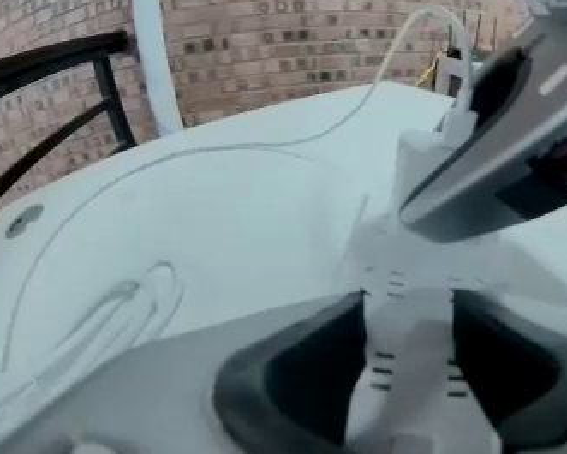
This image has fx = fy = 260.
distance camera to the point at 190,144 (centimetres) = 36.4
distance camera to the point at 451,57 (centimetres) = 76.0
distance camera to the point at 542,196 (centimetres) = 5.1
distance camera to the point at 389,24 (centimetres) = 80.3
